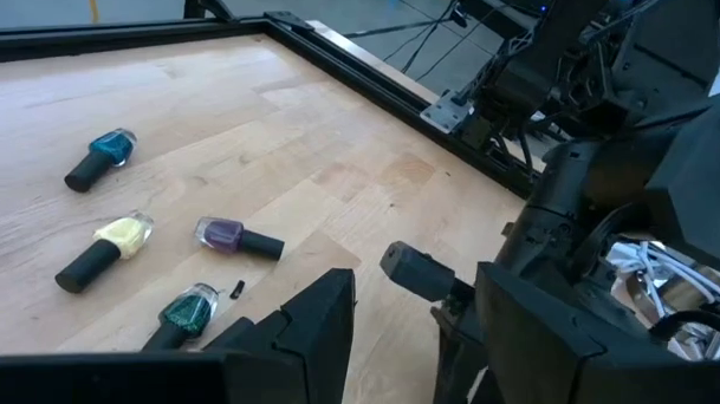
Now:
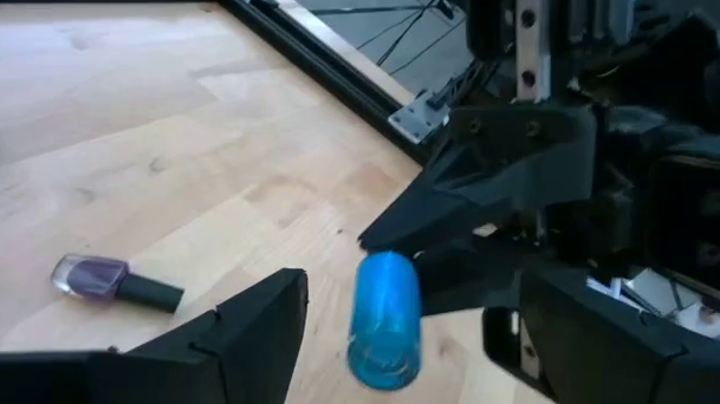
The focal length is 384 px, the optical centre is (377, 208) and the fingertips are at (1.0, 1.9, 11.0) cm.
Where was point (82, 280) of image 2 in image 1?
[215, 232]
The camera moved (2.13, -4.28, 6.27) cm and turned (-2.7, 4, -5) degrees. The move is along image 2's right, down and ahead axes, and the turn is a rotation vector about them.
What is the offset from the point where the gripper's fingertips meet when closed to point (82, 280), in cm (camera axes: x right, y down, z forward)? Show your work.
Match in image 1: (215, 232)
Lens distortion: small
Corrected for the turn = (215, 232) rotated by (2.7, -4, 5) degrees = (182, 199)
Shift in x = 182 - 82 = 100 px
Pixels from centre = 182 - 377 = -195 px
Depth = (focal length × move right - pixels from centre × move ahead) / shift = (384 × 2.13 - (-195) × 6.27) / 100 = (817.92 - (-1222.65)) / 100 = 2040.57 / 100 = 20.4 cm
Right of the camera ≈ -15.9 cm
Down from the camera ≈ 3.9 cm
Offset = (right, down, depth) - fingertips = (-15.9, 3.9, 20.4) - (1.0, 1.9, 11.0) = (-16.9, 2.0, 9.4) cm
If I closed now, would that point be between the fingertips? no
